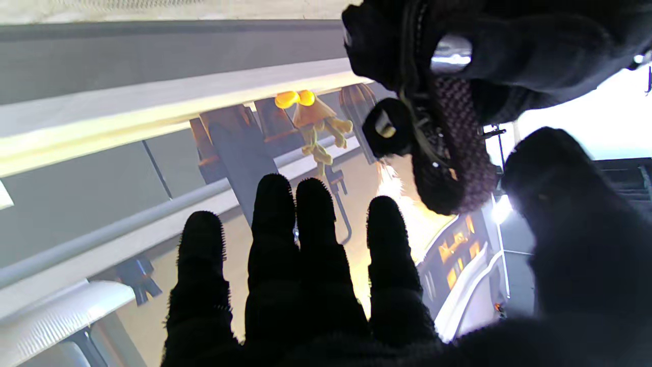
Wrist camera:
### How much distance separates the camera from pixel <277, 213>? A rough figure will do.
around 11 centimeters

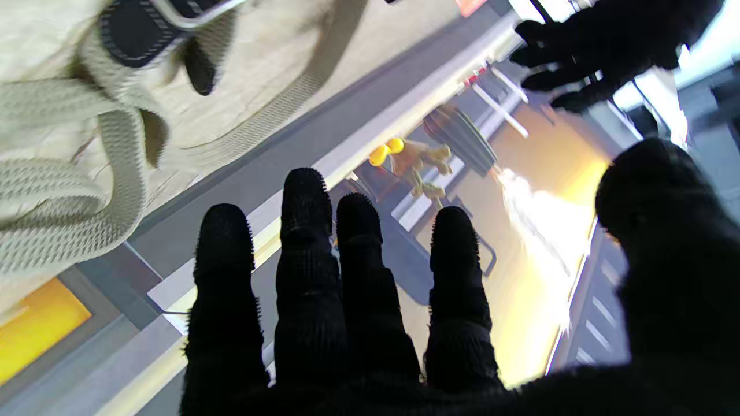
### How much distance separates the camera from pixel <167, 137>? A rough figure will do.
around 23 centimeters

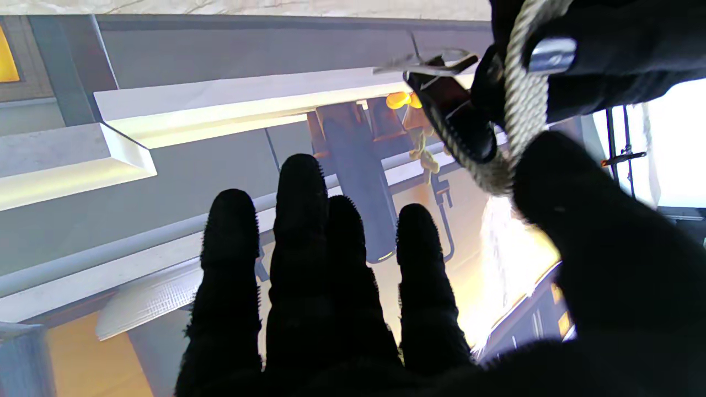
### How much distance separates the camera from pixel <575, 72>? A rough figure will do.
around 11 centimeters

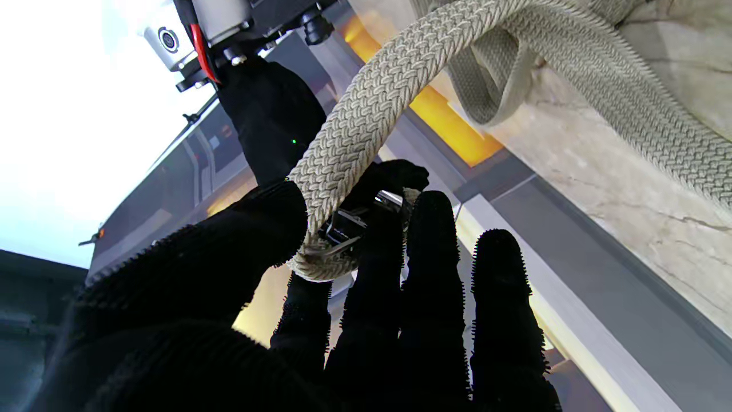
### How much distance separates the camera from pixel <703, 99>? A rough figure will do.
around 17 centimeters

